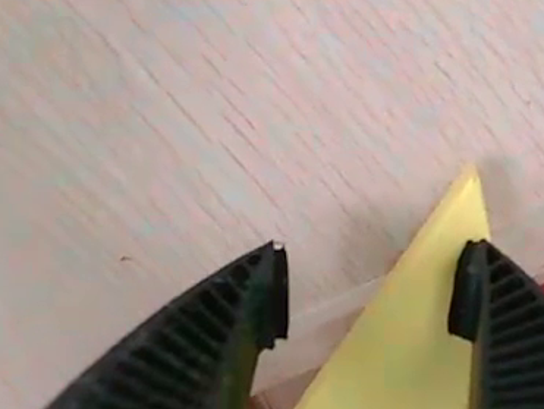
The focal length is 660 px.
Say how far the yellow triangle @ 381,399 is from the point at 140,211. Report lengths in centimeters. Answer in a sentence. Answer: The actual distance between the yellow triangle @ 381,399 and the point at 140,211 is close to 6.4 cm.
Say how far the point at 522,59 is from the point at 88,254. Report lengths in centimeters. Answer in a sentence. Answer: The actual distance between the point at 522,59 and the point at 88,254 is close to 9.7 cm.
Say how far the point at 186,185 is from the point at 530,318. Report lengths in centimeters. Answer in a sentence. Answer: The actual distance between the point at 186,185 and the point at 530,318 is close to 7.1 cm.
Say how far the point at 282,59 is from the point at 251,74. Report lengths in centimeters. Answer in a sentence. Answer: The actual distance between the point at 282,59 and the point at 251,74 is close to 0.7 cm.
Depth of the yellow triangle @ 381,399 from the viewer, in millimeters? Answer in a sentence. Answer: The camera is separated from the yellow triangle @ 381,399 by 141 mm.
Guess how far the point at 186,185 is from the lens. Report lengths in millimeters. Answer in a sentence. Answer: The depth of the point at 186,185 is 138 mm.
